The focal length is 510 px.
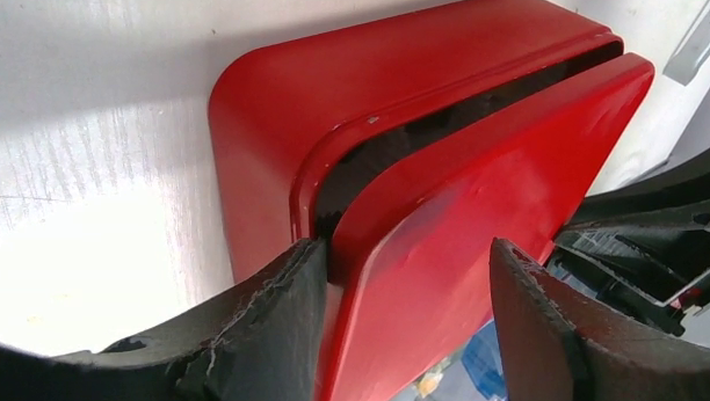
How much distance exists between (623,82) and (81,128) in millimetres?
192

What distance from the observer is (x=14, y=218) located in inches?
6.29

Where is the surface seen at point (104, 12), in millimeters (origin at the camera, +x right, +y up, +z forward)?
(-66, 50, 140)

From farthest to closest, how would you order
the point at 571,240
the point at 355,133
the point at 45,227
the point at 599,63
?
1. the point at 571,240
2. the point at 599,63
3. the point at 45,227
4. the point at 355,133

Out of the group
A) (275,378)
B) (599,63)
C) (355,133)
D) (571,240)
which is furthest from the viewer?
(571,240)

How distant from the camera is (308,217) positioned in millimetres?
143

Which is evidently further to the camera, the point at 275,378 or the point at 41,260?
the point at 41,260

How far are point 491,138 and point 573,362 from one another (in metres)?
0.097

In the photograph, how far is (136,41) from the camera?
5.87 inches

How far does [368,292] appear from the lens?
148 millimetres

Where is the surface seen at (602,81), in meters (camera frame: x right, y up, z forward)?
(0.097, 0.046, 0.185)

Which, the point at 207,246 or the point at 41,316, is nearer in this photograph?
the point at 41,316

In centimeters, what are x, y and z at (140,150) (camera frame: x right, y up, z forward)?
(-6.9, 1.7, 17.1)

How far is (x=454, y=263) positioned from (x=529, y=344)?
92 mm

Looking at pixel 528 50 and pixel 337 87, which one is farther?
pixel 528 50

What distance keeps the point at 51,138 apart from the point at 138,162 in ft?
0.089

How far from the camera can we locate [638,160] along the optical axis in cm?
61.2

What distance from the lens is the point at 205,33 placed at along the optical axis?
0.526ft

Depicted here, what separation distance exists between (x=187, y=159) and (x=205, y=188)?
1.7 centimetres

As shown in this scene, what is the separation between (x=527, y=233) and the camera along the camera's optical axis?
234 mm

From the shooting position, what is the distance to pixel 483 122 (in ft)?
0.529

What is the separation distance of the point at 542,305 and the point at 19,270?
0.529ft

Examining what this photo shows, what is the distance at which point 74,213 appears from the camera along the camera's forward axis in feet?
0.560
